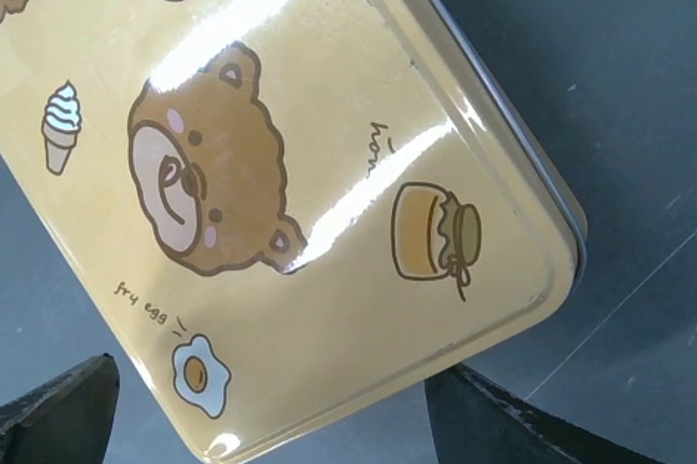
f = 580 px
Only counting the approach direction, the lid seen at (304, 212) is forward of the fingertip plane by 0.6 inches.
The arm's lateral step to align the jaws with the lid seen at (304, 212) is 0.3 inches right.
